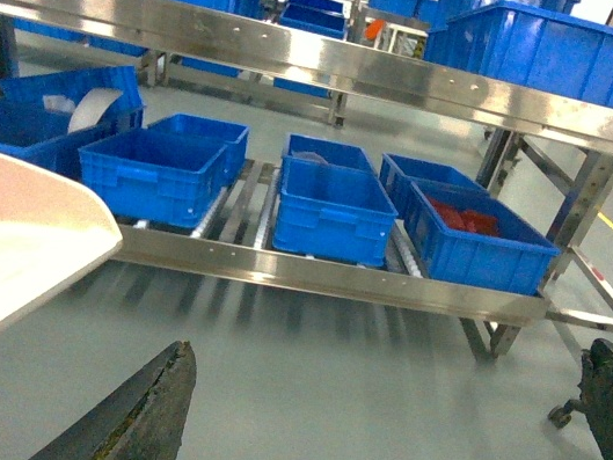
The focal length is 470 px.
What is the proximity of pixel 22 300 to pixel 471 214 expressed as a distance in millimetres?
1592

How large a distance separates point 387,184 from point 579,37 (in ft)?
3.472

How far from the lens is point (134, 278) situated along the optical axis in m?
1.636

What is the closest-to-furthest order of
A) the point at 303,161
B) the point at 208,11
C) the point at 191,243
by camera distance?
the point at 208,11
the point at 191,243
the point at 303,161

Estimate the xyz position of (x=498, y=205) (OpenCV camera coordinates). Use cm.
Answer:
(71.2, -9.0, 167.5)

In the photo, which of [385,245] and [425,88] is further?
[385,245]

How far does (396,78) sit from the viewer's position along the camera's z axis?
100.2cm

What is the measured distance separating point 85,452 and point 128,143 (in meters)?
1.656

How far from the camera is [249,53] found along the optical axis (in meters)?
0.987

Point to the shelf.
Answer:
(306, 61)

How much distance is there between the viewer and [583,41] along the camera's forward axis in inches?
40.12

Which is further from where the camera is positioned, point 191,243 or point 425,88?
point 191,243

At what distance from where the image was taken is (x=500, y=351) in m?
1.625

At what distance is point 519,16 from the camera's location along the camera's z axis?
100.1 centimetres

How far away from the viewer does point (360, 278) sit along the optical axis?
4.253ft

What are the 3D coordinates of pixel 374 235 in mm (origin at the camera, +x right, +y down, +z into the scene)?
(197, 17, 1325)

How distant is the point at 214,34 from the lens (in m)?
0.969

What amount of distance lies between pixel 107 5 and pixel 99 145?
0.517m
